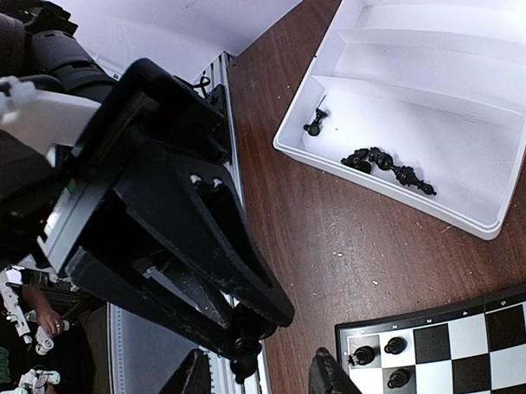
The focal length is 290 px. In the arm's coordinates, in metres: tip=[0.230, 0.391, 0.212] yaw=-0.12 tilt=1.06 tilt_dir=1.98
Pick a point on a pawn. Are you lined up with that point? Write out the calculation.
Pawn: at (396, 345)
Going straight down, the gripper lands at: (402, 334)
Gap right in the picture: about -0.005 m
Gap up in the picture: about -0.009 m
Picture right, in the arm's axes = (cos(yaw), sin(yaw)) = (cos(-0.12), sin(-0.12)) = (0.993, -0.120)
Picture up, in the arm's axes = (-sin(yaw), cos(yaw)) = (0.120, 0.993)
Move = gap right * picture right + gap up * picture up = -0.005 * (0.993, -0.120) + (-0.009) * (0.120, 0.993) = (-0.006, -0.008) m
Goal = tip + move = (0.230, 0.391) + (-0.006, -0.008) = (0.224, 0.383) m
Distance to move = sqrt((-0.006)^2 + (-0.008)^2) = 0.010 m
Lined up (within 0.02 m)? 0.010 < 0.02, so yes
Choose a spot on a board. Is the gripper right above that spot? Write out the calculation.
Board: at (463, 356)
Going straight down, the gripper lands at: (402, 334)
Gap right in the picture: about 0.052 m
Gap up in the picture: about -0.027 m
Picture right, in the arm's axes = (cos(yaw), sin(yaw)) = (cos(-0.12), sin(-0.12)) = (0.993, -0.120)
Picture up, in the arm's axes = (-sin(yaw), cos(yaw)) = (0.120, 0.993)
Move = gap right * picture right + gap up * picture up = 0.052 * (0.993, -0.120) + (-0.027) * (0.120, 0.993) = (0.048, -0.033) m
Goal = tip + move = (0.230, 0.391) + (0.048, -0.033) = (0.278, 0.358) m
Distance to move = sqrt(0.048^2 + (-0.033)^2) = 0.058 m
Lined up (within 0.02 m)? 0.058 >= 0.02, so no
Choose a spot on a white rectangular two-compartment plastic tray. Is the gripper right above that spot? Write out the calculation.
White rectangular two-compartment plastic tray: at (420, 78)
Going straight down, the gripper lands at: (402, 334)
Gap right in the picture: about 0.083 m
Gap up in the picture: about 0.251 m
Picture right, in the arm's axes = (cos(yaw), sin(yaw)) = (cos(-0.12), sin(-0.12)) = (0.993, -0.120)
Picture up, in the arm's axes = (-sin(yaw), cos(yaw)) = (0.120, 0.993)
Move = gap right * picture right + gap up * picture up = 0.083 * (0.993, -0.120) + 0.251 * (0.120, 0.993) = (0.113, 0.239) m
Goal = tip + move = (0.230, 0.391) + (0.113, 0.239) = (0.343, 0.630) m
Distance to move = sqrt(0.113^2 + 0.239^2) = 0.264 m
Lined up (within 0.02 m)? 0.264 >= 0.02, so no
